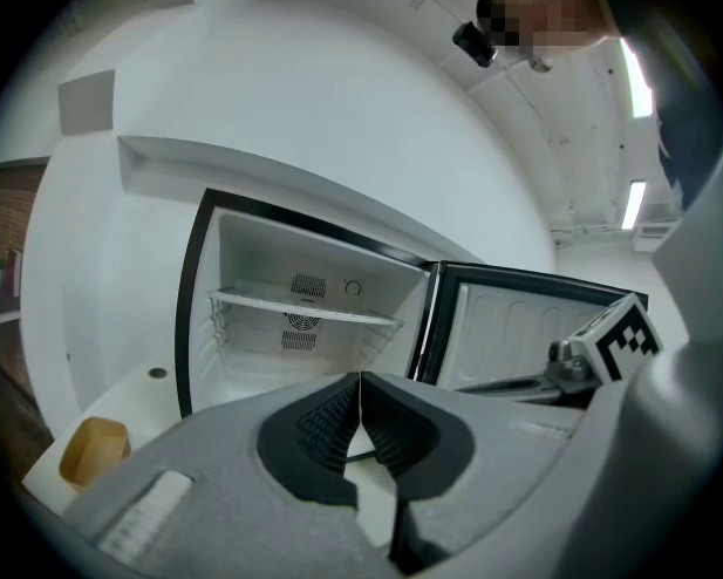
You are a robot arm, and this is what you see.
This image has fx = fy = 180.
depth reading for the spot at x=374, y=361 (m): 0.44
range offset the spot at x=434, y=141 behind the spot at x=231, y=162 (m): 0.28
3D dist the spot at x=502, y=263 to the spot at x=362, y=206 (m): 1.12
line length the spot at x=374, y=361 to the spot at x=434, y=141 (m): 1.02
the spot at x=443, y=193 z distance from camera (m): 0.73
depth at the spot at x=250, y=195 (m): 0.51
